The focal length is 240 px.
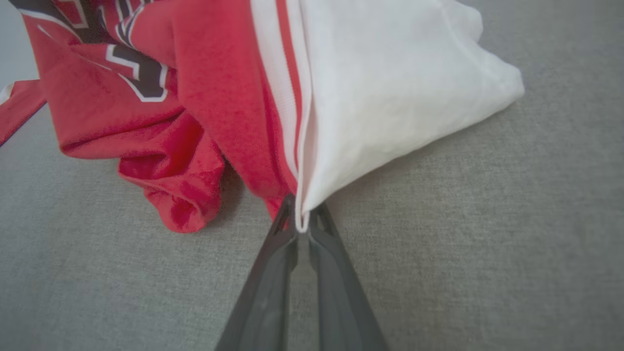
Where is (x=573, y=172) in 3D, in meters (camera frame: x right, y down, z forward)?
(0.110, -0.001, 0.094)

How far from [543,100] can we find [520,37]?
0.225ft

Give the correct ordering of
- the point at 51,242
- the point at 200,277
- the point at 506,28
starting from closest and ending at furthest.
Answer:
the point at 200,277 → the point at 51,242 → the point at 506,28

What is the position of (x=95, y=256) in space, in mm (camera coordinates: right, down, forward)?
(-112, 42, 119)

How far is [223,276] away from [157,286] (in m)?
0.03

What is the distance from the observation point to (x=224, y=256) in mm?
104

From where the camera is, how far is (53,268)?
12.1cm

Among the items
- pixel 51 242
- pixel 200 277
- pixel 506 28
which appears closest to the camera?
pixel 200 277

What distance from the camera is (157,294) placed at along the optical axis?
0.10 meters

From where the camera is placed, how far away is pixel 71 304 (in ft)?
0.35

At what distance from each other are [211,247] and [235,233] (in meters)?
0.01

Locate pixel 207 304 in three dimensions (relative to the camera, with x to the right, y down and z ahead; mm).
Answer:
(-42, 52, 94)

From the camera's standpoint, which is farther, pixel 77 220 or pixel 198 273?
pixel 77 220

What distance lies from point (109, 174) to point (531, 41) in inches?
11.41

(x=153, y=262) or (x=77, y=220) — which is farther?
(x=77, y=220)

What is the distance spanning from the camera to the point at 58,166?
16.7cm

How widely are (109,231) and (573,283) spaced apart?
20.4 cm

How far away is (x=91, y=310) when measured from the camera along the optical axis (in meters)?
0.10

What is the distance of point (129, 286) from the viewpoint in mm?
105

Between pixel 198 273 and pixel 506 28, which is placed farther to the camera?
pixel 506 28

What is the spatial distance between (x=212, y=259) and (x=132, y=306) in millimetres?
40

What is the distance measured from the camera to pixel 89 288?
0.11 meters

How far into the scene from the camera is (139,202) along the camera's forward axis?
0.13 metres
